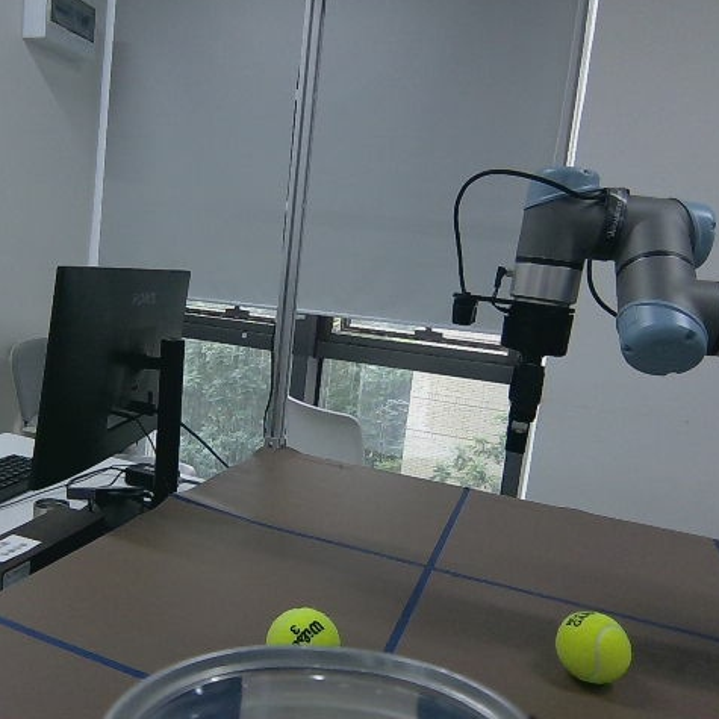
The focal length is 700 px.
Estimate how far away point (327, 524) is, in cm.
104.1
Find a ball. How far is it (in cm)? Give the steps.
Location: (592, 644)
Edges: (593, 612), (593, 683)
Size in the image = 683 − 612 = 71 px
Real size ≈ 6.5 cm
Distance = focal length × real size ÷ size in the image = 700 × 6.5 ÷ 71 = 64.1 cm
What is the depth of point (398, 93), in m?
2.402
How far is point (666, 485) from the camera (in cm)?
219.8
